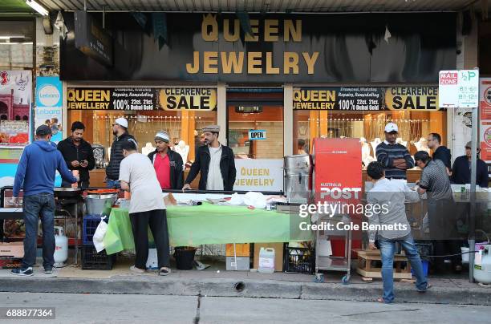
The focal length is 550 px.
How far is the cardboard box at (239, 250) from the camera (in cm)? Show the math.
Endpoints: (225, 249), (250, 250)
True size ≈ 35.5 cm
Size in the image = sqrt((250 - 225)^2 + (250 - 249)^2) = 25 px
Depth = focal length * true size / size in the image = 550 * 35.5 / 25 = 781.0 cm
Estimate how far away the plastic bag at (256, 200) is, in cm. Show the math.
Endpoints: (243, 200), (267, 200)
True size ≈ 33.4 cm
Size in the image = 267 - 243 = 24 px
Depth = focal length * true size / size in the image = 550 * 33.4 / 24 = 765.4 cm
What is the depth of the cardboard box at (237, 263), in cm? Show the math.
Endpoints: (225, 263), (249, 263)
True size ≈ 34.7 cm
Size in the image = 249 - 225 = 24 px
Depth = focal length * true size / size in the image = 550 * 34.7 / 24 = 795.2 cm
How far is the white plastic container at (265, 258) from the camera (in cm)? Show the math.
Endpoints: (266, 247), (266, 272)
True size ≈ 35.2 cm
Size in the image = 272 - 247 = 25 px
Depth = focal length * true size / size in the image = 550 * 35.2 / 25 = 774.4 cm
